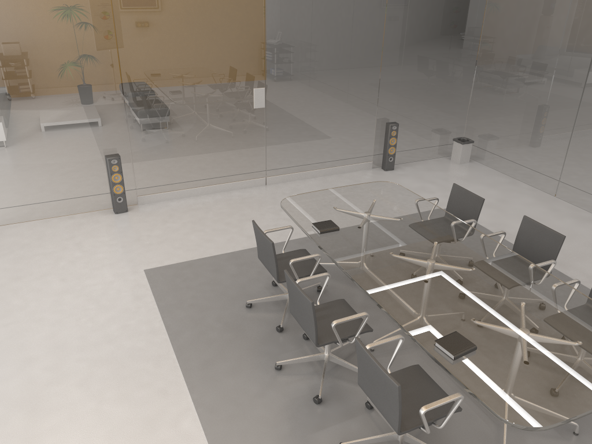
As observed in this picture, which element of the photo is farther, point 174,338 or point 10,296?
point 10,296

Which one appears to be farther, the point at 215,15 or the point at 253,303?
the point at 215,15

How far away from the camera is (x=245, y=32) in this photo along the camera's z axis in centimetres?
605

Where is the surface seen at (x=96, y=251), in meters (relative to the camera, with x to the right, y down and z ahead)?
(-2.07, 0.31, 5.32)

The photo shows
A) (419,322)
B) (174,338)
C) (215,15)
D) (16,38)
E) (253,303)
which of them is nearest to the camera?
(419,322)

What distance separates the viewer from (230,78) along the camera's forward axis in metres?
6.21

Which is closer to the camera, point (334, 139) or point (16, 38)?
point (16, 38)

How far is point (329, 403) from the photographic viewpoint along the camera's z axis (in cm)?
353

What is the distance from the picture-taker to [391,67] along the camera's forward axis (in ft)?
23.3

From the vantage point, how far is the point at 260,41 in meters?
6.18

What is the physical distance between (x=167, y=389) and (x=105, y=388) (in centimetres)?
44

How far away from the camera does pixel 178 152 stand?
6.32 meters

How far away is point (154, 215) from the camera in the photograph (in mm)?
6121

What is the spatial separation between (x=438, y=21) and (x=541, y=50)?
142 cm

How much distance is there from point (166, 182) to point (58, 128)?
53.6 inches

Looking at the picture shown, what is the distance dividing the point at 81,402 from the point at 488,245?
10.6ft

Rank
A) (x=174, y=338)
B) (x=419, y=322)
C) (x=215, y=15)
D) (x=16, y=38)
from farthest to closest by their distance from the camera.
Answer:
(x=215, y=15), (x=16, y=38), (x=174, y=338), (x=419, y=322)

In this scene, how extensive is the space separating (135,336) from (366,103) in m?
4.60

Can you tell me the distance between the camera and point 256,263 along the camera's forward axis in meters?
5.16

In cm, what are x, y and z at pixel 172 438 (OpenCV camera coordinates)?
(-78, 137, 325)

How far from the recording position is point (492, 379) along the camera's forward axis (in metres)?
2.76

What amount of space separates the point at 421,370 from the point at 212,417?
1406mm

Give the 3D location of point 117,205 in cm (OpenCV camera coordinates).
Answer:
(-212, -20, 608)
